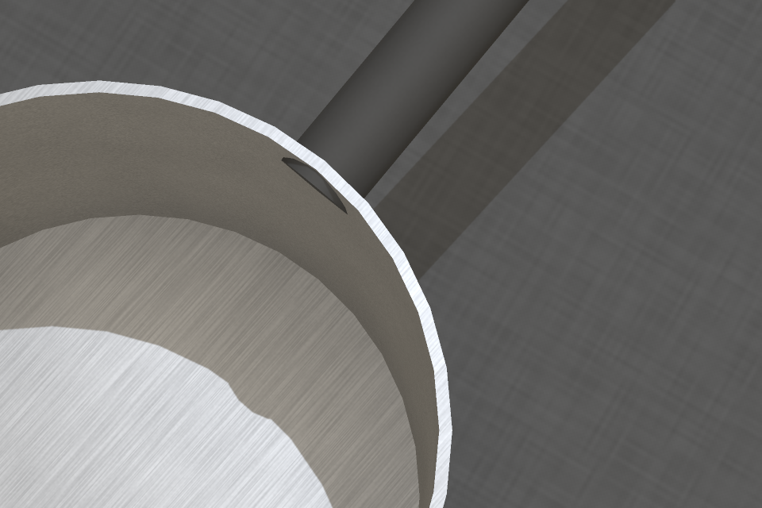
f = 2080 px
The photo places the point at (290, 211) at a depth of 54.3 centimeters.
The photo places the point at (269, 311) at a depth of 58.1 centimeters.
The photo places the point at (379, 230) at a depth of 49.3 centimeters.
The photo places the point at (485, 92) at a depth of 60.4 centimeters.
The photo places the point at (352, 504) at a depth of 56.6 centimeters.
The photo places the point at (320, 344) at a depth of 57.8 centimeters.
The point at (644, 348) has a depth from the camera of 58.3 centimeters.
